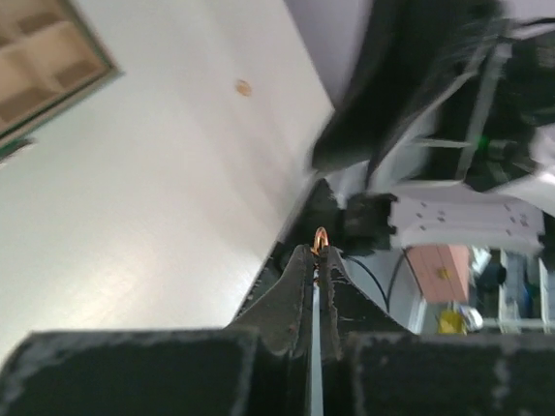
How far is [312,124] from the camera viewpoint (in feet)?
2.365

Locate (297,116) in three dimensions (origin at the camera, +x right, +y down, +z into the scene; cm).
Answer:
(3.6, -15.1, 68.6)

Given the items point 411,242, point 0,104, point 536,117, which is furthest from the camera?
point 411,242

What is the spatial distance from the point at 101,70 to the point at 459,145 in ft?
0.941

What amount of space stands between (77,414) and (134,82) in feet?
1.483

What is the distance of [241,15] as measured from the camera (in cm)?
59.0

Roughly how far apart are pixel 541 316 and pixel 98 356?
469.1cm

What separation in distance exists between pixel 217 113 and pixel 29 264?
0.902 ft

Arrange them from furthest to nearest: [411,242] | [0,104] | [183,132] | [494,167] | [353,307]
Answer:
1. [411,242]
2. [183,132]
3. [494,167]
4. [0,104]
5. [353,307]

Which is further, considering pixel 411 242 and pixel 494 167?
pixel 411 242

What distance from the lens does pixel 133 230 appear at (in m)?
0.425

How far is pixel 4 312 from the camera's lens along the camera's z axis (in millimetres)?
332

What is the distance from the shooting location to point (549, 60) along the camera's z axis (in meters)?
0.253

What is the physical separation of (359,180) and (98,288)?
0.547 metres

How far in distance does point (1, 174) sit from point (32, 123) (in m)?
0.063

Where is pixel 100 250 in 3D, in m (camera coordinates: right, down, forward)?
(-0.159, 0.038, 0.396)

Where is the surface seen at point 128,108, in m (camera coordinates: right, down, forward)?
(-0.147, -0.100, 0.432)

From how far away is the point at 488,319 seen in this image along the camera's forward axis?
4.024 metres

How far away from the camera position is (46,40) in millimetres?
325

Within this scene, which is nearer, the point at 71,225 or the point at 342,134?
the point at 342,134

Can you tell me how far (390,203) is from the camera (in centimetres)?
57.0

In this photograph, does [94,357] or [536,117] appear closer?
[94,357]

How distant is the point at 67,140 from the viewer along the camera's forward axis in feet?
1.254
